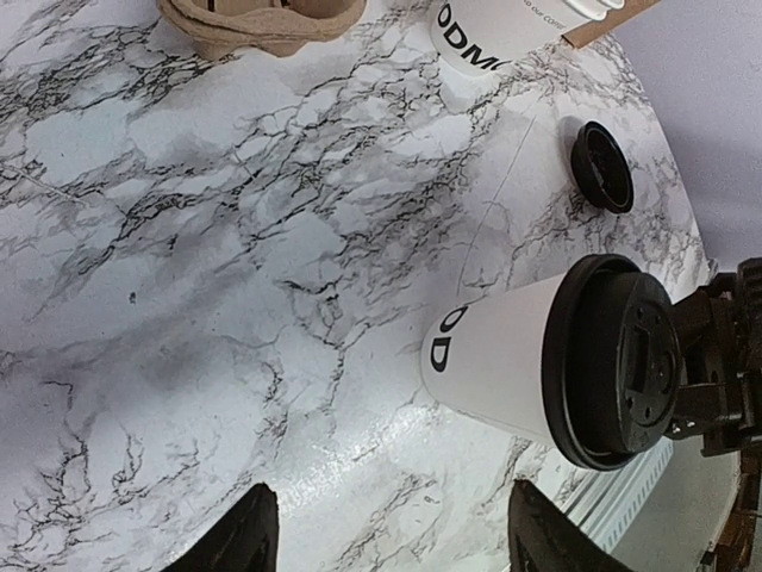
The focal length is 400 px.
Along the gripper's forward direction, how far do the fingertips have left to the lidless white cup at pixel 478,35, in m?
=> 0.22 m.
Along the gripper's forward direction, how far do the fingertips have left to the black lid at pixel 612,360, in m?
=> 0.04 m.
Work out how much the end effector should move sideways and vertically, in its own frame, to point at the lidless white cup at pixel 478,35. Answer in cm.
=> In the gripper's frame, pointing the fingers straight at the lidless white cup at pixel 478,35 calls for a shift of 6 cm right and 15 cm up.
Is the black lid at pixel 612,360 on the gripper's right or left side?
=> I'm going with right.
